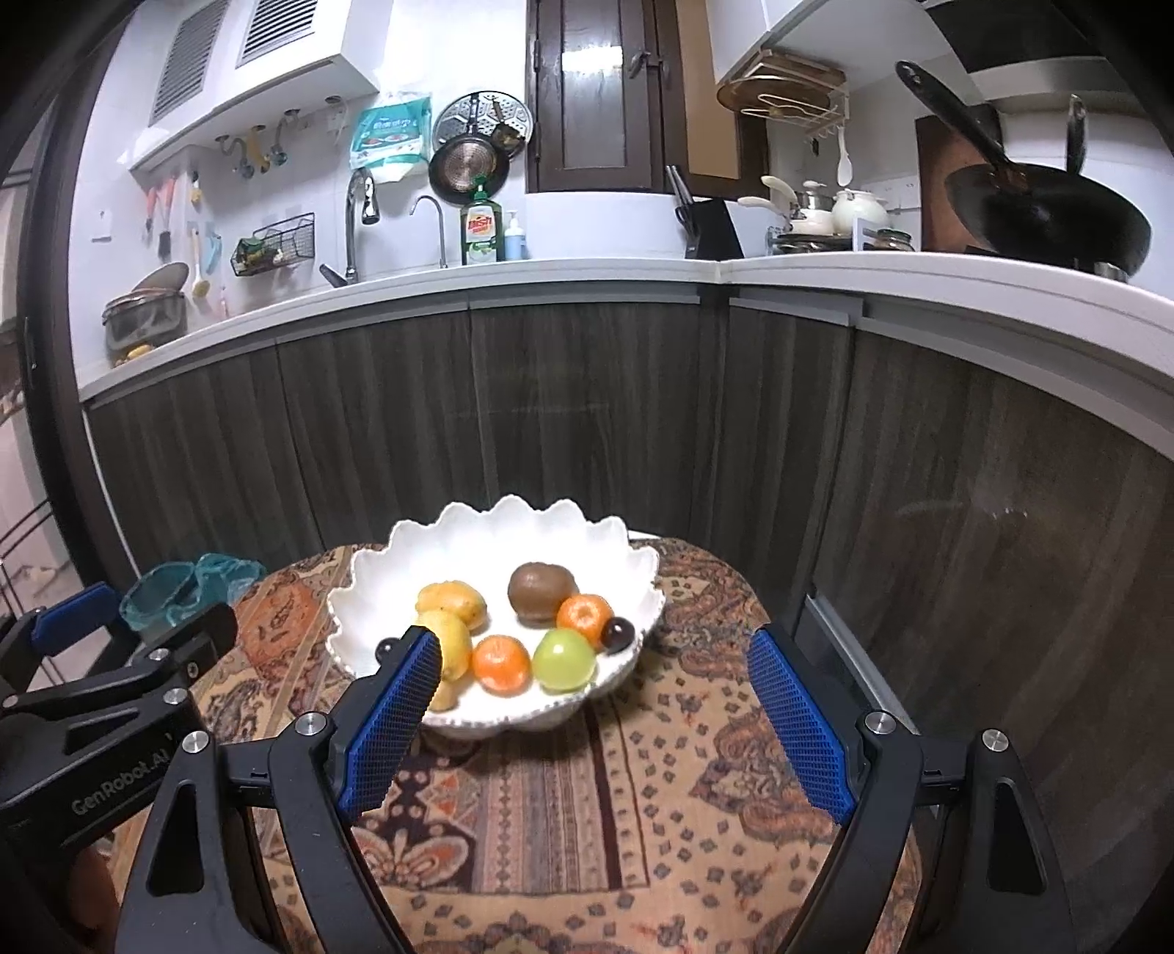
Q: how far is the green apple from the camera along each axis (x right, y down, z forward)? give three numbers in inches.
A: (-0.9, 4.4, 12.4)
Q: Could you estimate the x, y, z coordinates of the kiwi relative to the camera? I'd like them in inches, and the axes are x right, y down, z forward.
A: (-1.8, 2.8, 14.8)
